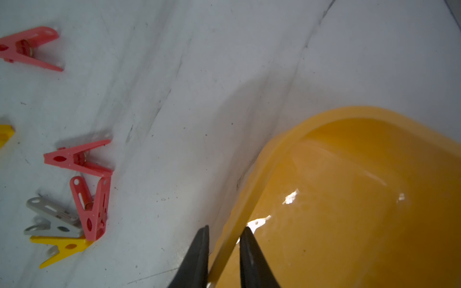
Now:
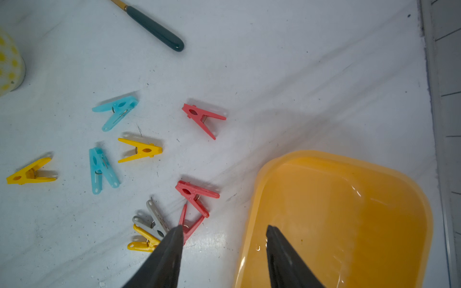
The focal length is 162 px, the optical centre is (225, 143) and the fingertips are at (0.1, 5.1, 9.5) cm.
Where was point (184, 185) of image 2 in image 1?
[55, 153]
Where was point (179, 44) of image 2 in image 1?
out of view
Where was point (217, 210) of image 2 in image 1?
[123, 162]
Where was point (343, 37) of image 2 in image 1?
out of view
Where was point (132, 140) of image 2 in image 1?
out of view
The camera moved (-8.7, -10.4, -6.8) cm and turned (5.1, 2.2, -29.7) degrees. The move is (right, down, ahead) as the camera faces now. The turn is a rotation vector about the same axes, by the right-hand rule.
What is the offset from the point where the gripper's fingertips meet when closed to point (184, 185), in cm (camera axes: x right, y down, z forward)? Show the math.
Same point in image 1: (55, 153)
Lens distortion: small
Corrected for the turn = (55, 153) rotated by (-5.1, -2.2, 29.7) degrees = (59, 78)
Disparity in x = 59 - 184 = -125 px
Pixels from centre = 59 - 225 = -166 px
Depth = (focal length · move right - pixels from centre · move ahead) / disparity = (162 · (-8.7) - (-166) · (-6.8)) / (-125) = (-1409.4 - 1128.8) / (-125) = -2538.2 / (-125) = 20.3 cm
Right of the camera ≈ -5.2 cm
Down from the camera ≈ 4.9 cm
Offset = (right, down, depth) - fingertips = (-5.2, 4.9, 20.3) - (0.1, 5.1, 9.5) = (-5.3, -0.2, 10.8) cm
If I closed now, would that point be between the fingertips? no
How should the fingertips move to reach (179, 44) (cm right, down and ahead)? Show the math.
Same point in image 1: out of view, so can't triangulate
Depth ≈ 20.2 cm
Right of the camera ≈ -5.8 cm
Down from the camera ≈ -11.6 cm
Offset = (right, down, depth) - fingertips = (-5.8, -11.6, 20.2) - (0.1, 5.1, 9.5) = (-5.9, -16.7, 10.7) cm
If I closed now, would that point be between the fingertips? no
